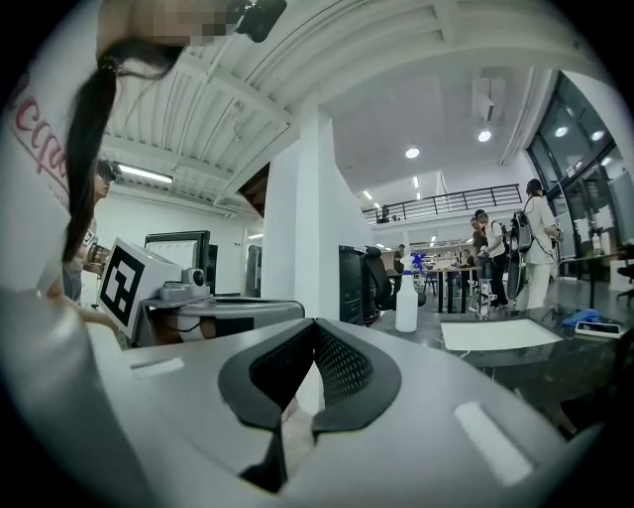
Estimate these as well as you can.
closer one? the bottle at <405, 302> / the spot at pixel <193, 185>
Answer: bottle at <405, 302>
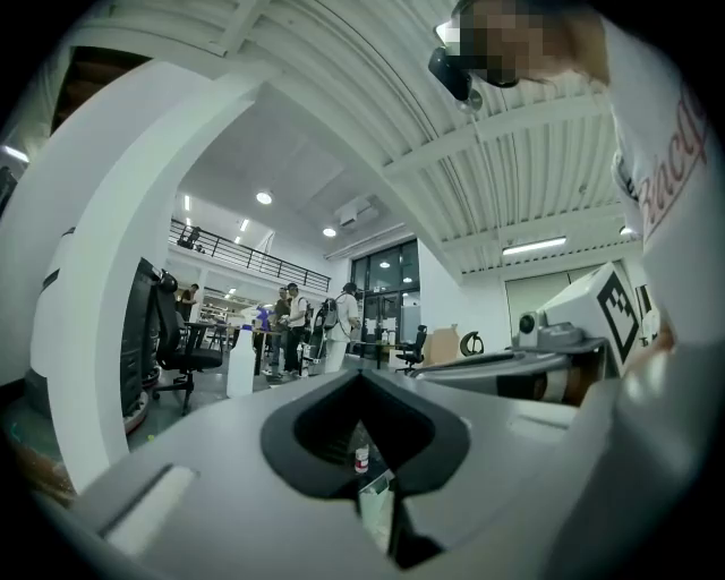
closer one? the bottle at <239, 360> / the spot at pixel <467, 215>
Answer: bottle at <239, 360>
